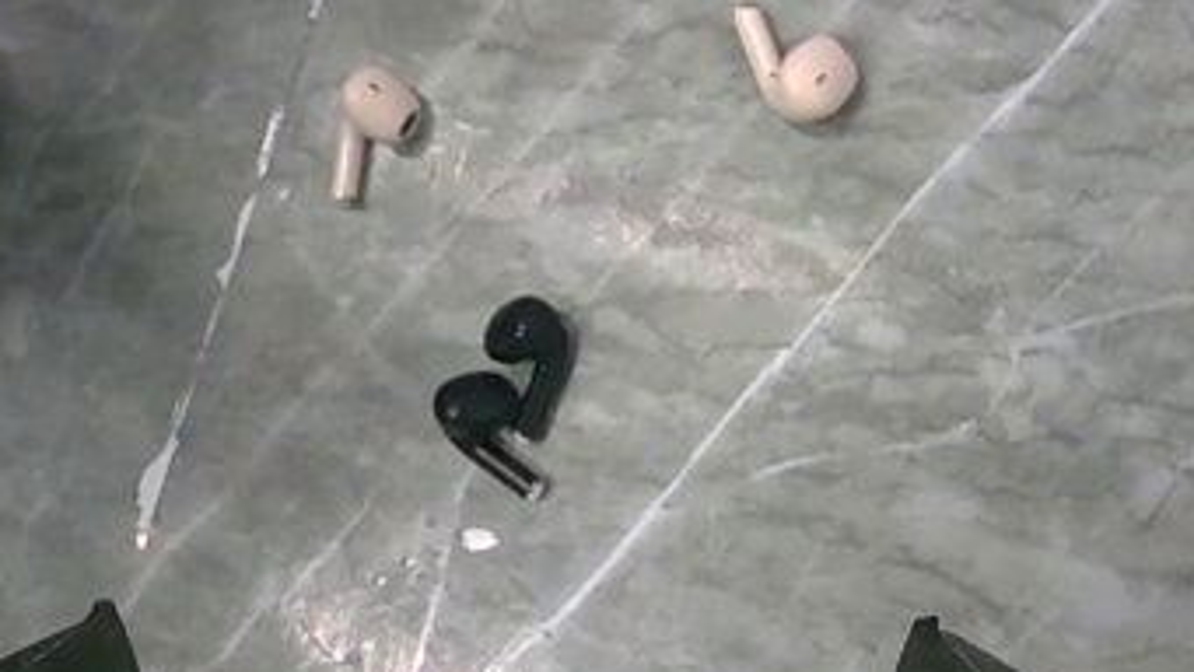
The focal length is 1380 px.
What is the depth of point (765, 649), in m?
0.291
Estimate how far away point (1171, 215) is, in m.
0.268
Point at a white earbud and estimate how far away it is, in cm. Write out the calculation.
Pixel: (807, 85)
Edges: (742, 52), (853, 95)
Size in the image = √((853 - 742)² + (95 - 52)²) = 119 px
Actual size ≈ 2.6 cm
Depth = focal length × actual size / size in the image = 1380 × 2.6 / 119 = 30.2 cm
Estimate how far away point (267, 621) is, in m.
0.329
